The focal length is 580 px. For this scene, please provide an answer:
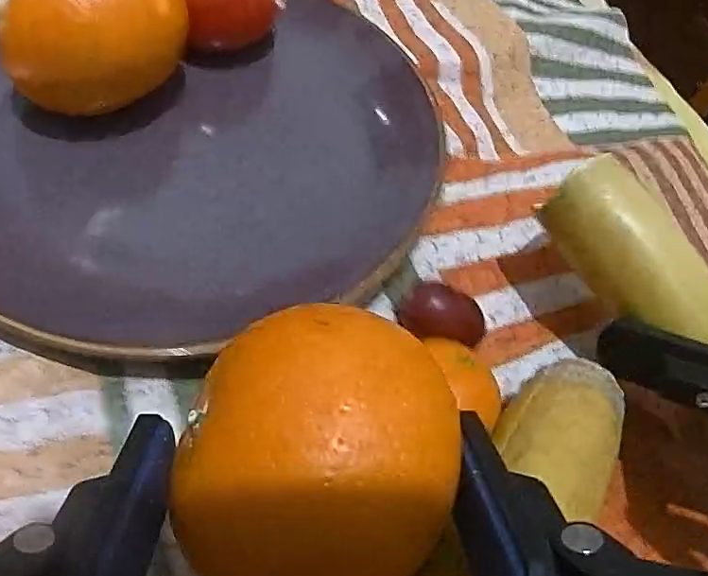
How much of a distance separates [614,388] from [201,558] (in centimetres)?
11.3

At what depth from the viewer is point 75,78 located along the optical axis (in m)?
0.156

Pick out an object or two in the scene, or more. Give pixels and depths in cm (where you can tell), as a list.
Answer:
- small mandarin (466, 387)
- purple plate (168, 198): 17.4 cm
- large orange (315, 462): 8.7 cm
- dark red fruit (440, 311): 16.3 cm

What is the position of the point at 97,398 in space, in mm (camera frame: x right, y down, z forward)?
(-64, 28, 135)

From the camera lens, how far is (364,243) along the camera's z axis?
17.0cm

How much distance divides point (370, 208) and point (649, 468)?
0.127 metres

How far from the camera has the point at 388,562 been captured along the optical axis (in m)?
0.092

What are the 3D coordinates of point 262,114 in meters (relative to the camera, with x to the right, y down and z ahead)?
(-0.033, -0.063, 0.203)

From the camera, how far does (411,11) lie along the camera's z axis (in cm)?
26.2

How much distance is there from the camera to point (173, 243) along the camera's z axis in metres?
0.165

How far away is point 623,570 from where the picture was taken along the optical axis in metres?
0.068

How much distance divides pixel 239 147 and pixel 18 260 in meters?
0.084

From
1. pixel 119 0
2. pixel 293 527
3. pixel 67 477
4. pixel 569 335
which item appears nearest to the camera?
pixel 293 527

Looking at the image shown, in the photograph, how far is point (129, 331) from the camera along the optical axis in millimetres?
139

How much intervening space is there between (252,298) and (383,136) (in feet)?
0.272

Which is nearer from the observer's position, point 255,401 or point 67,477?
point 255,401

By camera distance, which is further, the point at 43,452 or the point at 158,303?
the point at 158,303

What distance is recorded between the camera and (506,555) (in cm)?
7.5
